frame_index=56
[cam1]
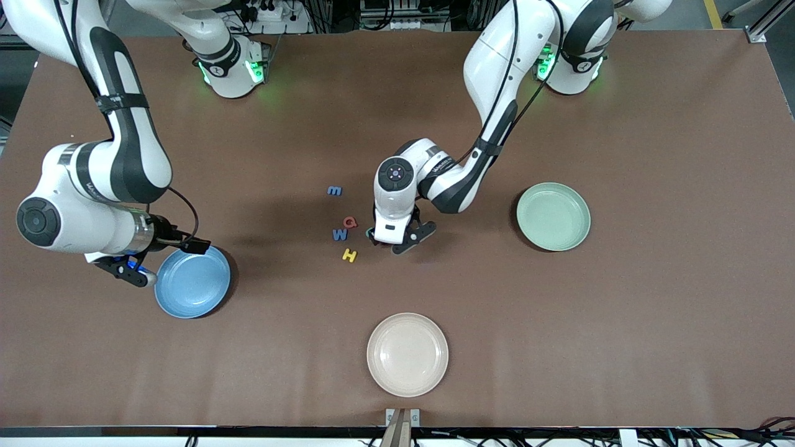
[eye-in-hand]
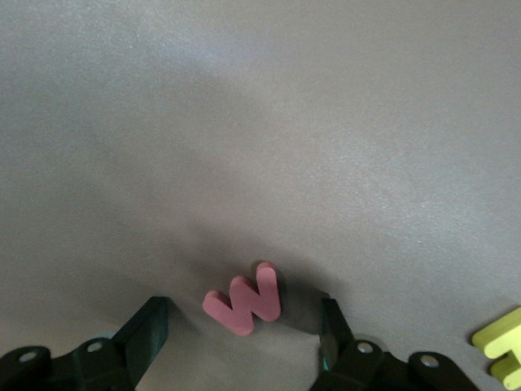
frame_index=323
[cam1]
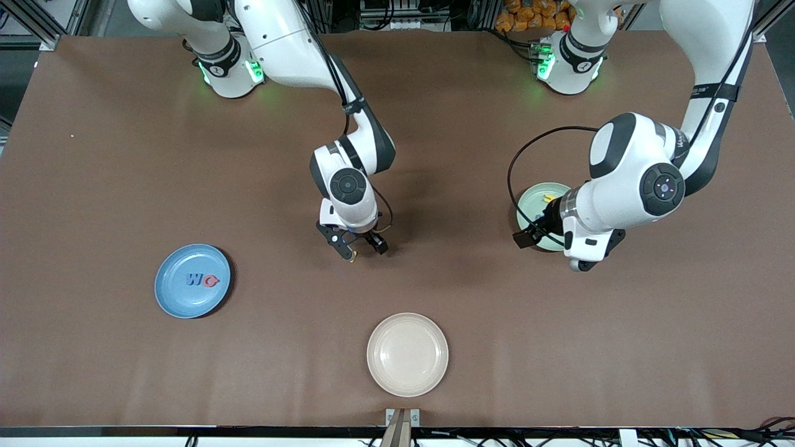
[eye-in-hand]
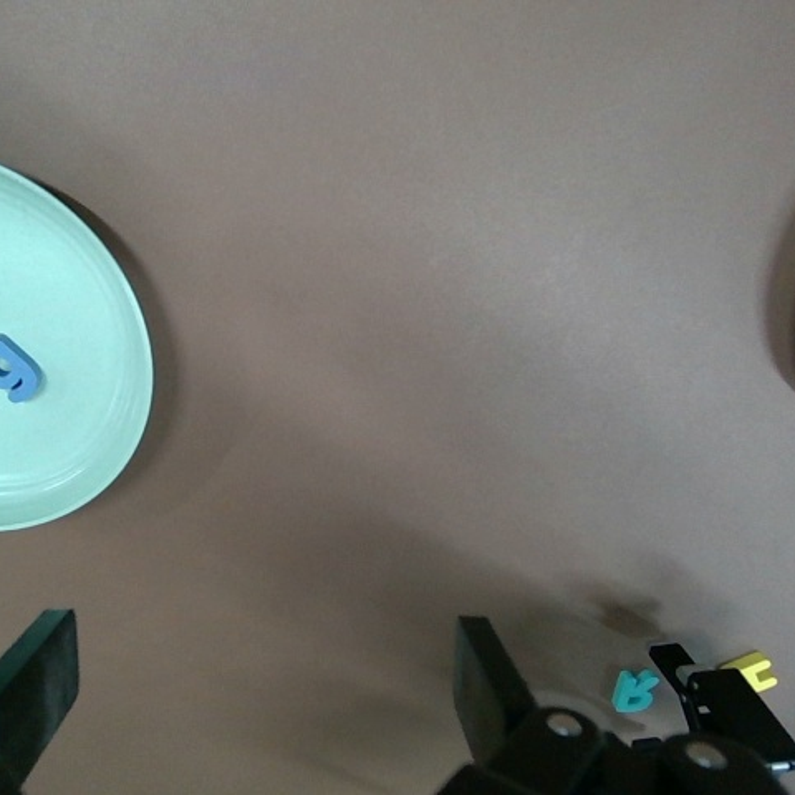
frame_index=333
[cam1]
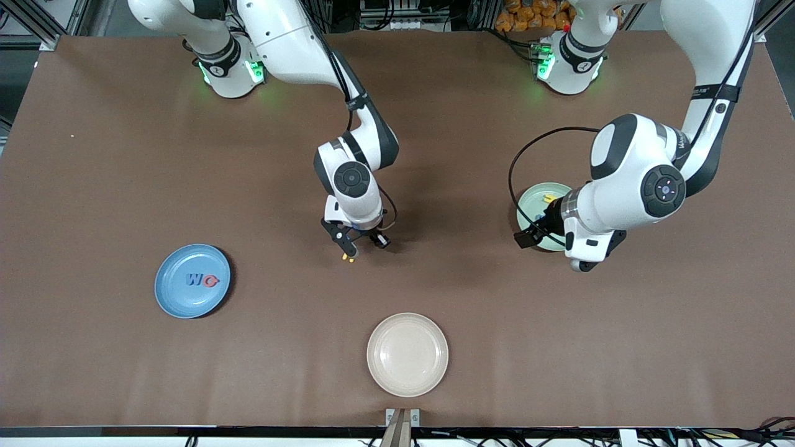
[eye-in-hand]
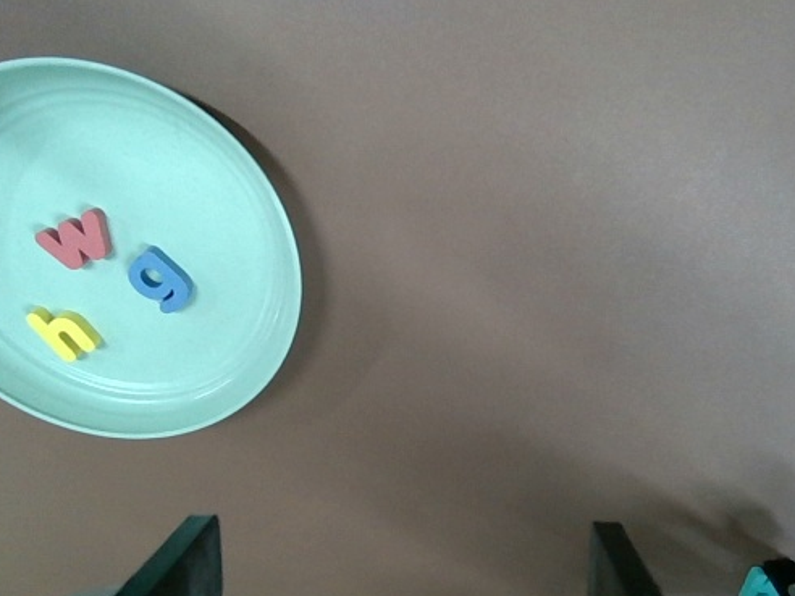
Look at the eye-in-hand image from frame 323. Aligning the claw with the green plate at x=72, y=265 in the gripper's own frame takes 105 millimetres left and 117 millimetres up.
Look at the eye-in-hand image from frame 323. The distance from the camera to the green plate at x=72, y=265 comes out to 313 millimetres.
